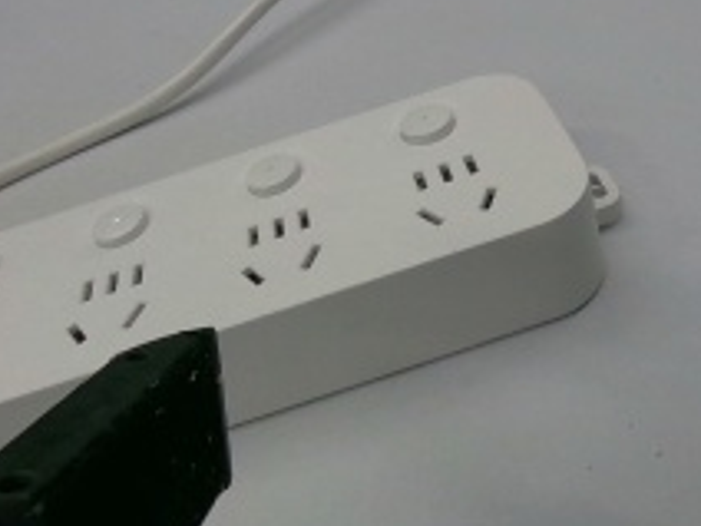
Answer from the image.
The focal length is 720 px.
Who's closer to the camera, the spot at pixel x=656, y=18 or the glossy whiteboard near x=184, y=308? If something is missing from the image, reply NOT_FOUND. NOT_FOUND
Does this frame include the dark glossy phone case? No.
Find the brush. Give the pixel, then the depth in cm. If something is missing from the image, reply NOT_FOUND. NOT_FOUND
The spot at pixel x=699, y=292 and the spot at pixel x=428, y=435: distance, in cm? Around 7.2 cm.
